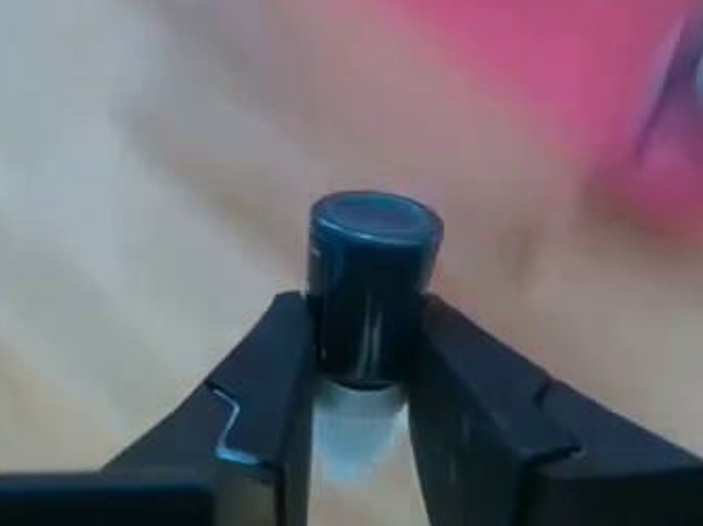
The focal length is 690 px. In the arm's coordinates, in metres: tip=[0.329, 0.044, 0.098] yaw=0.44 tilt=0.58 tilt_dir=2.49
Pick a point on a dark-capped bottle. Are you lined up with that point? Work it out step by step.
Dark-capped bottle: at (371, 295)
Where the gripper would land: (373, 333)
Error right in the picture ≈ 0.004 m
Error up in the picture ≈ 0.006 m
Picture right, in the arm's axes = (cos(yaw), sin(yaw)) = (cos(0.44), sin(0.44)) = (0.905, 0.426)
Picture up, in the arm's axes = (-sin(yaw), cos(yaw)) = (-0.426, 0.905)
Move = error right * picture right + error up * picture up = 0.004 * (0.905, 0.426) + 0.006 * (-0.426, 0.905) = (0.001, 0.007) m
New position = tip + move = (0.329, 0.044) + (0.001, 0.007) = (0.330, 0.051) m
Distance to move = sqrt(0.001^2 + 0.007^2) = 0.007 m
Lined up (within 0.02 m)? 0.007 < 0.02, so yes
